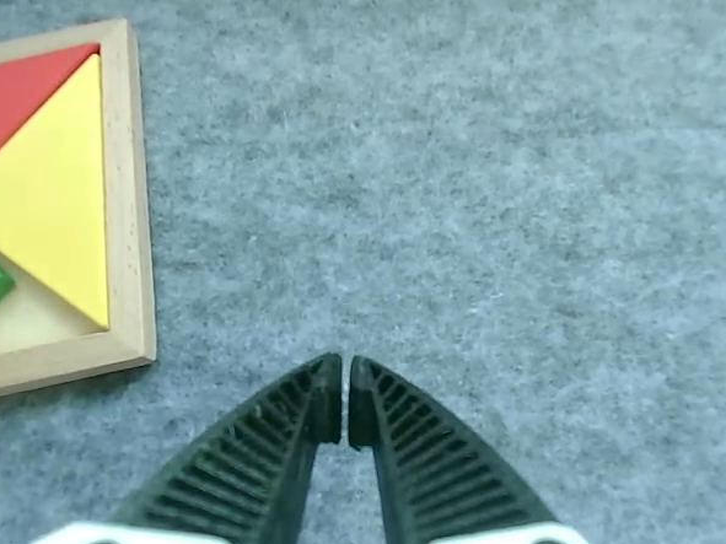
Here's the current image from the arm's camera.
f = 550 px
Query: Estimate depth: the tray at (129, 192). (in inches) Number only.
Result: 6.7
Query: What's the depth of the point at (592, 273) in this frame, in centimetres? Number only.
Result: 15.8
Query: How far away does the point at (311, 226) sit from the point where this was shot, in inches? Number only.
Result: 6.7
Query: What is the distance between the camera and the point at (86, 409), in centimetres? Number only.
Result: 15.9
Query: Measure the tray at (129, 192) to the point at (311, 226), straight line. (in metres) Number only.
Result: 0.056
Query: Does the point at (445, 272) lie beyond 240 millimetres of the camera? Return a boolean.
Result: False
